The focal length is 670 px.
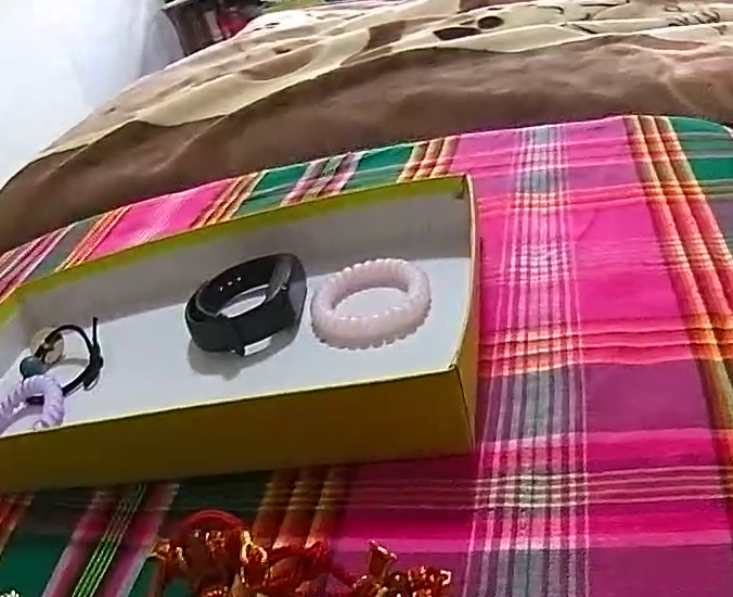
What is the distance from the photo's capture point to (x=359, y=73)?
2.978ft

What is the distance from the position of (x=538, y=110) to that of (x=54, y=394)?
0.606 meters

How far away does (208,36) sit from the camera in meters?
2.729

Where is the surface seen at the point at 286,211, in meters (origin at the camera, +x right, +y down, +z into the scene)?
(-0.039, -0.044, 0.331)

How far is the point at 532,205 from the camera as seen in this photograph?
337mm

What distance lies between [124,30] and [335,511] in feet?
8.519

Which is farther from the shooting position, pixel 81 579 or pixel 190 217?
pixel 190 217

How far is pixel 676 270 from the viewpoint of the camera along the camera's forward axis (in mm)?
255

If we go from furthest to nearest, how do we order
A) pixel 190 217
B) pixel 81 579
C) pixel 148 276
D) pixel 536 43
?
pixel 536 43 > pixel 190 217 > pixel 148 276 > pixel 81 579

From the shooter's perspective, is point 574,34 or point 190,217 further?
point 574,34

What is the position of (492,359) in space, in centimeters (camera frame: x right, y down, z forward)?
(4.5, 2.1, 23.7)

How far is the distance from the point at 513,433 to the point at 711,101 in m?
0.640

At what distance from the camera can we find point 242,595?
0.173m

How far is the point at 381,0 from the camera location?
1861mm

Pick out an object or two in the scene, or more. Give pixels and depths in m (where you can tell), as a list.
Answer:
- pink bead bracelet (371, 301)
- black band (246, 304)
- yellow-rimmed tray (203, 445): 0.211 m
- red knotted cord (268, 581)

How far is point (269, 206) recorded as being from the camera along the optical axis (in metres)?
0.432

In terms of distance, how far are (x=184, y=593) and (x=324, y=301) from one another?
141 mm

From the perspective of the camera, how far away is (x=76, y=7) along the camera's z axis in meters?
2.085
